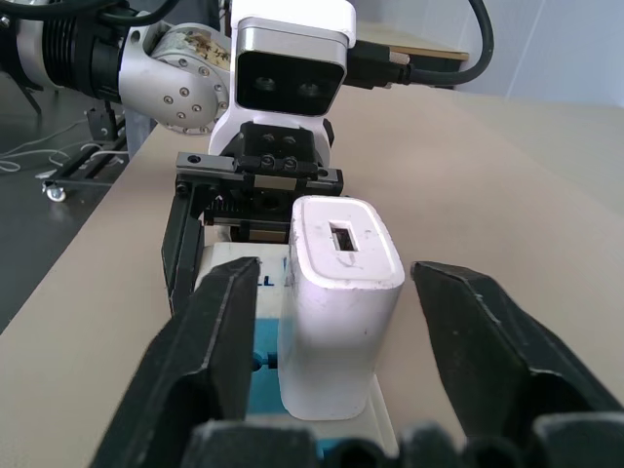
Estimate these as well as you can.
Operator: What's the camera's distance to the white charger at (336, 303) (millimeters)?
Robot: 83 mm
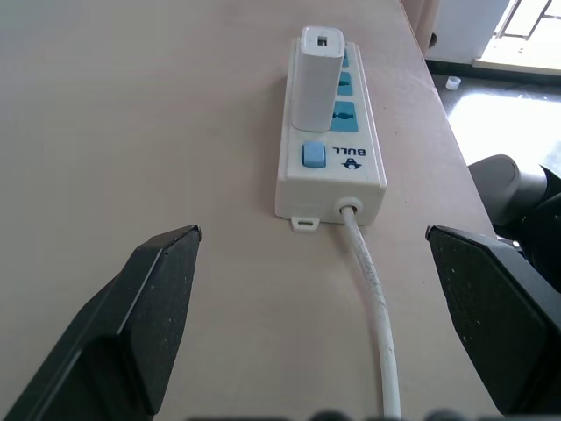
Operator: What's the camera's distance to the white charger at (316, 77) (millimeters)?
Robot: 175 mm
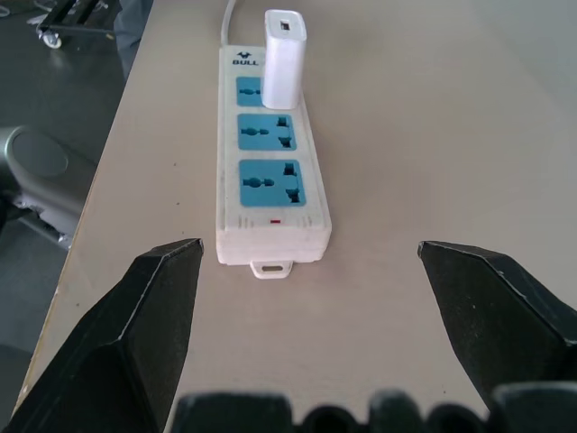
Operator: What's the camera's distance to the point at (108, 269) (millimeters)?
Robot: 184 mm
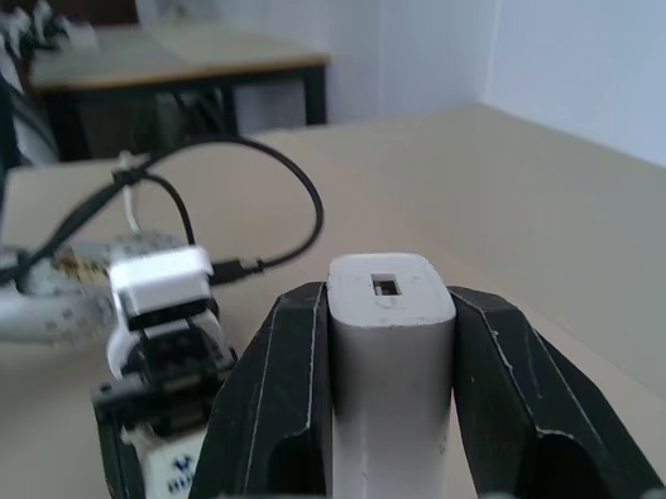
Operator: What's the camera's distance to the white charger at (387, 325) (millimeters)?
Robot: 81 mm
